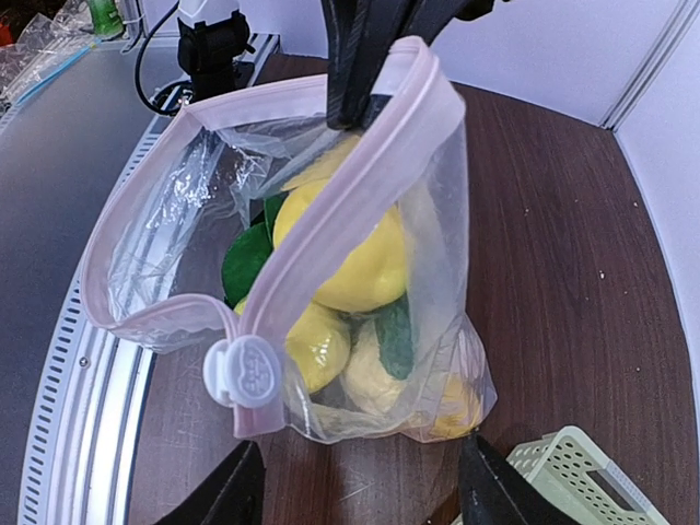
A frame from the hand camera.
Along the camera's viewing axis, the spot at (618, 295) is 42 cm out.
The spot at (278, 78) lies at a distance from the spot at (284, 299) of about 56 cm.
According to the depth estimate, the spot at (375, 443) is 31 cm from the camera.
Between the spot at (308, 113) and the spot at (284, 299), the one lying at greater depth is the spot at (308, 113).
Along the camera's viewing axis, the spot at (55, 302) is 32 cm out.
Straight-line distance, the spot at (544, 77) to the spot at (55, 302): 86 cm.
